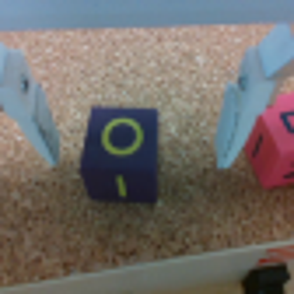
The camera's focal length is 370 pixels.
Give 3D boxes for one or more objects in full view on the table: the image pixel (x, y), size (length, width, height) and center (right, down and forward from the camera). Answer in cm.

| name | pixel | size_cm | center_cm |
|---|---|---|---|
| dark purple cube | [120, 145] | [3.6, 3.5, 3.6] | [-1.1, 0.6, 18.6] |

